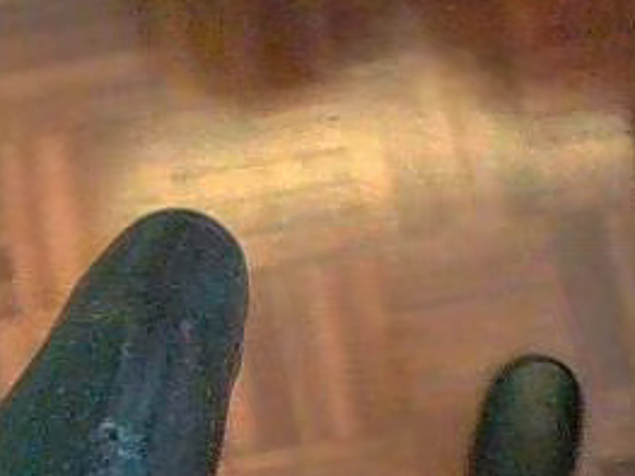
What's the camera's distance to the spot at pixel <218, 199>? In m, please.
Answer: 0.688 m
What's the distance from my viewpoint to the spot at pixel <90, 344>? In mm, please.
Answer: 75 mm
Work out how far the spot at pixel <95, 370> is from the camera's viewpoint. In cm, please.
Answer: 7.2 cm
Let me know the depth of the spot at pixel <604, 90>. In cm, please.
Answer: 67.4 cm
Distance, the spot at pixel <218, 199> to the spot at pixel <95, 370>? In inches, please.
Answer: 24.4 in
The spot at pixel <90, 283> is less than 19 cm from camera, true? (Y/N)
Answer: Y
